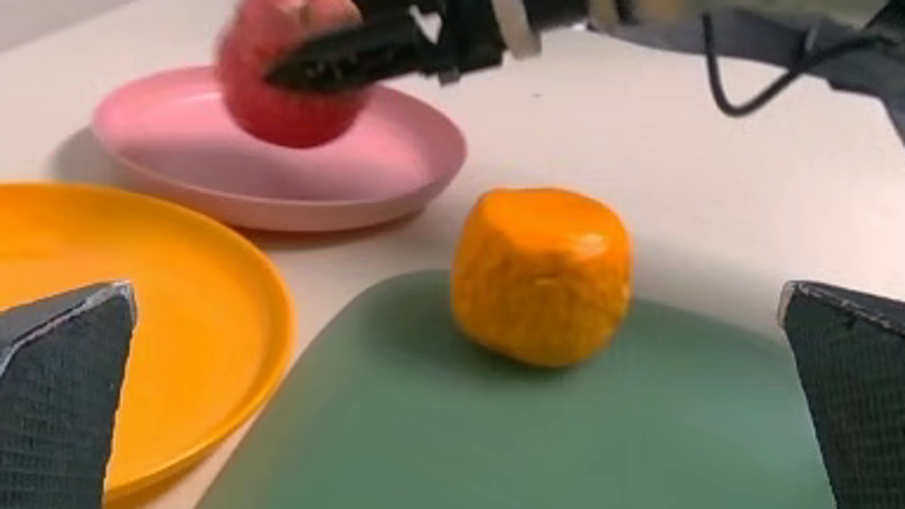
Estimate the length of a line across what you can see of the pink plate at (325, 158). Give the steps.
Real size: about 17.9 cm
Opposite edges: (96, 132), (454, 174)
Apparent size = sqrt((454 - 96)^2 + (174 - 132)^2) = 360 px
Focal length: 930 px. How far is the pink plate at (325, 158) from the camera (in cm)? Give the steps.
Distance from the camera = focal length * real size / apparent size = 930 * 17.9 / 360 = 46.2 cm
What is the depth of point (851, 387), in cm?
8.7
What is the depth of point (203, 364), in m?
0.32
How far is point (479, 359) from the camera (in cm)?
34.3
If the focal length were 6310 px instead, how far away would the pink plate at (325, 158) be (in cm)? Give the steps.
Distance from the camera = focal length * real size / apparent size = 6310 * 17.9 / 360 = 313.7 cm
